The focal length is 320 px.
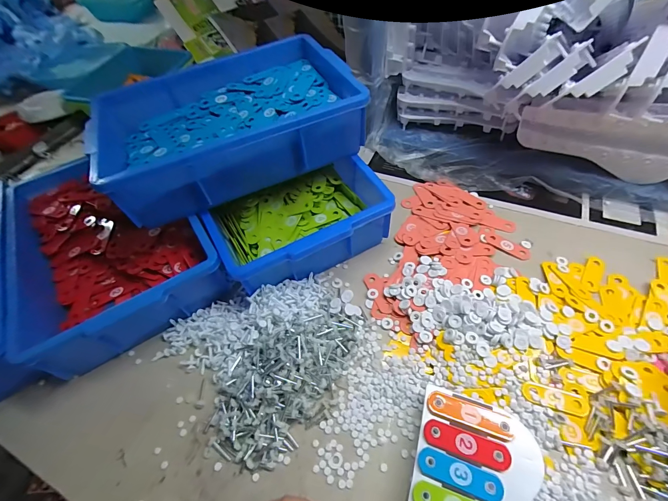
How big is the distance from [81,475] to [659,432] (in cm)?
61.6

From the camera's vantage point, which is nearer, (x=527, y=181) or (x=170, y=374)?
(x=170, y=374)

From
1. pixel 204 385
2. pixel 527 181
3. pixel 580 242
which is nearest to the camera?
pixel 204 385

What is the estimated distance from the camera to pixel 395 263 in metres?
0.50

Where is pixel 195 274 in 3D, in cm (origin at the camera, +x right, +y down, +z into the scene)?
(-17.5, 3.1, 40.3)

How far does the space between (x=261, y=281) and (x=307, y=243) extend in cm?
8.4

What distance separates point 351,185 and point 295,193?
0.324ft

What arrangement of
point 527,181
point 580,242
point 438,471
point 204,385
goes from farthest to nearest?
point 527,181 → point 580,242 → point 204,385 → point 438,471

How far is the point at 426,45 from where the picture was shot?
2.041ft

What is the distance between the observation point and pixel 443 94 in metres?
0.59

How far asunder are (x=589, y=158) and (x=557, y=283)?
23.6cm

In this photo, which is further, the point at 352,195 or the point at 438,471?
the point at 352,195

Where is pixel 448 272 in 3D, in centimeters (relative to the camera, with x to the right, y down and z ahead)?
(16.3, 3.2, 45.6)

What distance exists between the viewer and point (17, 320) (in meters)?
0.39

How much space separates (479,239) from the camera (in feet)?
1.65

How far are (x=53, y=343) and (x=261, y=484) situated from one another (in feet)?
0.92

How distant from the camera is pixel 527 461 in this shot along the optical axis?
1.006ft

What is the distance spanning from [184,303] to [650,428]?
54.9 cm

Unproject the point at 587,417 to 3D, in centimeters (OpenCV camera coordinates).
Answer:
(27.2, 18.0, 34.4)

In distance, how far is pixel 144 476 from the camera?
1.153 ft

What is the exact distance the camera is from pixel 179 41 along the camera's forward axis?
2.901 ft

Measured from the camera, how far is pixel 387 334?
431 millimetres

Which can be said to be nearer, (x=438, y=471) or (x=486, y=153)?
(x=438, y=471)
